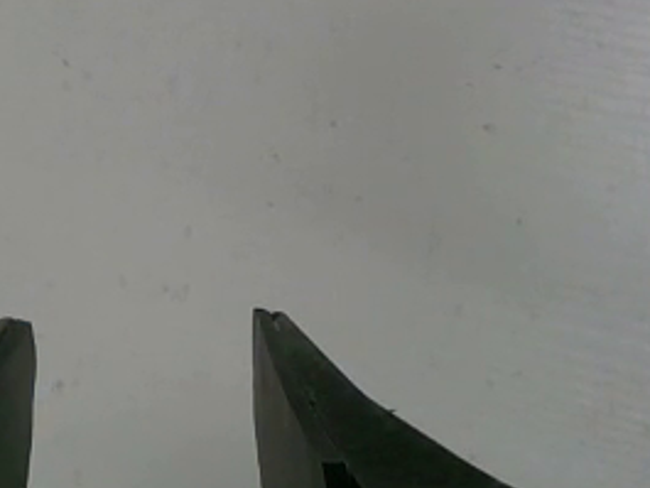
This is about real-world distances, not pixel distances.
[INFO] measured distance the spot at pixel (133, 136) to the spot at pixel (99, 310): 2.3 inches
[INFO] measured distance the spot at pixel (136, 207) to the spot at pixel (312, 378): 8.3 inches
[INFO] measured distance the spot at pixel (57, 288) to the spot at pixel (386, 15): 5.5 inches
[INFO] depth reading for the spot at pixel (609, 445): 10.4 inches
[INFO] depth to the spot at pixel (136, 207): 12.4 inches
